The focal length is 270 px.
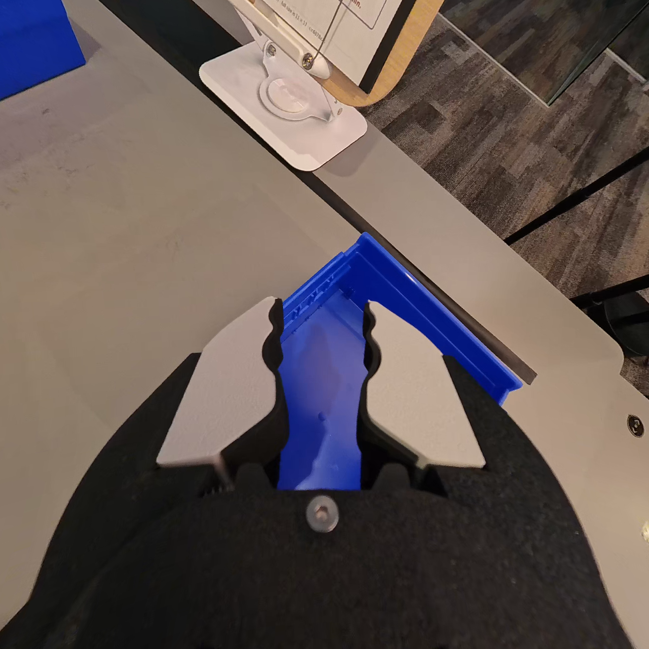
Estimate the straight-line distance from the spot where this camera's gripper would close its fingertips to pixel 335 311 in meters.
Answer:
0.203

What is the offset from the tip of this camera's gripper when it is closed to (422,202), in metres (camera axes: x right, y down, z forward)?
(0.155, -0.184, 0.289)

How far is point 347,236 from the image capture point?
0.383 meters

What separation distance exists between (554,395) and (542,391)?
0.070 ft

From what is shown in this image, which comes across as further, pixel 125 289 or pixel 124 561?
pixel 125 289

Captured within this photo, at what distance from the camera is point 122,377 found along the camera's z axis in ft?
0.908

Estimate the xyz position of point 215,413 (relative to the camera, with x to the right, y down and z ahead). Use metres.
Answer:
(-0.028, 0.023, 0.071)

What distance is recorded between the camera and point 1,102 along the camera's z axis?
32.0 centimetres

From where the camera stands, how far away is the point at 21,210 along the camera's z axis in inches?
11.63

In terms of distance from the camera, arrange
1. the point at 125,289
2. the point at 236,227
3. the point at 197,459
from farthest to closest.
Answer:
the point at 236,227 > the point at 125,289 > the point at 197,459

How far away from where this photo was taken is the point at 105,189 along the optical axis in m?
0.322

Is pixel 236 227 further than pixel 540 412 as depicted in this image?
No

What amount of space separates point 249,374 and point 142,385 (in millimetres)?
260

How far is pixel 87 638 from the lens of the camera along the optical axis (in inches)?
1.41

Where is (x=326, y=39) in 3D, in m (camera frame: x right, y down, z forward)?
(0.002, -0.261, 0.249)

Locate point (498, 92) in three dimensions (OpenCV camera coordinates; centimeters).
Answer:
(115.6, -154.3, 181.3)

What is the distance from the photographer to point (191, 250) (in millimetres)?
327

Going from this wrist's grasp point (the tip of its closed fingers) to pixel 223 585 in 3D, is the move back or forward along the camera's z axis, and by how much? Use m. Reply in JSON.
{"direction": "back", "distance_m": 0.102}

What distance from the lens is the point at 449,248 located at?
0.420 meters

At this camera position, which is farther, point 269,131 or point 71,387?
point 269,131

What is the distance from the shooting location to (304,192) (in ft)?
1.264

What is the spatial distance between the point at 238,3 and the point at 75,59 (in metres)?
0.255

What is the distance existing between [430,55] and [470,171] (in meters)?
0.908

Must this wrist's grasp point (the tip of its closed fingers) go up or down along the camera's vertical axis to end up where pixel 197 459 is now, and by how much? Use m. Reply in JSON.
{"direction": "down", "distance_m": 0.040}

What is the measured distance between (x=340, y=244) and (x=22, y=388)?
1.218ft

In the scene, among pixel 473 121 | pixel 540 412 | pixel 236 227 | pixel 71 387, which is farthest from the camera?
pixel 473 121

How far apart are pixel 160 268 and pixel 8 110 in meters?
0.261
